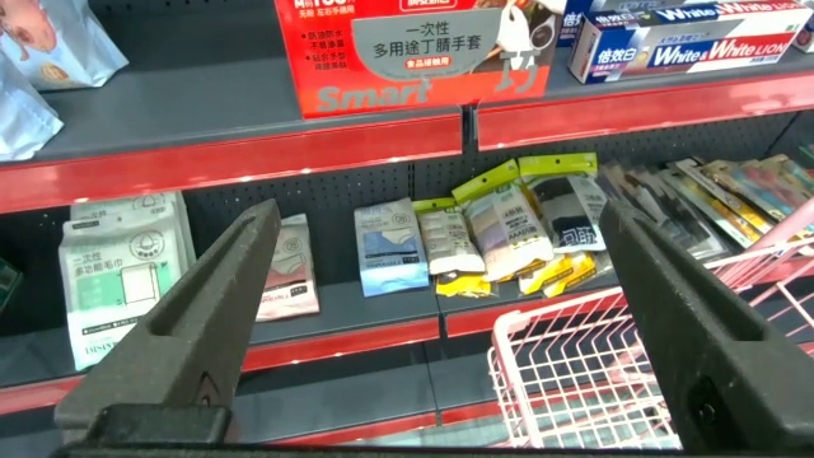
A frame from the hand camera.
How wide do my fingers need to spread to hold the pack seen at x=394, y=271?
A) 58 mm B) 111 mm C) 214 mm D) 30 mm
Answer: B)
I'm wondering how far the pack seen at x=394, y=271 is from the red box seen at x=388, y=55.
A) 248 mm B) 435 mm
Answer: B)
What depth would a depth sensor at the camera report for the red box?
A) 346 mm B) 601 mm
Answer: A)
